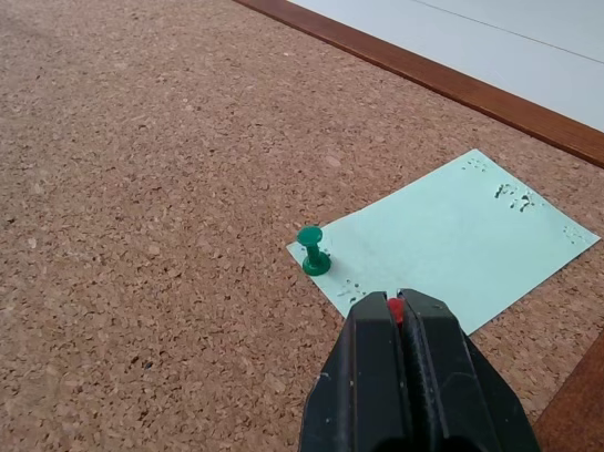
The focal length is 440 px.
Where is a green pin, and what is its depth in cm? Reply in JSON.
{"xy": [314, 249], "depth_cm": 11.2}
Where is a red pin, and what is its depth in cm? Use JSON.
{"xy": [392, 306], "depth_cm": 9.2}
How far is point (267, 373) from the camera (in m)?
0.098
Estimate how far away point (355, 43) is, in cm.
20.2
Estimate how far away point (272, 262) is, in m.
0.119
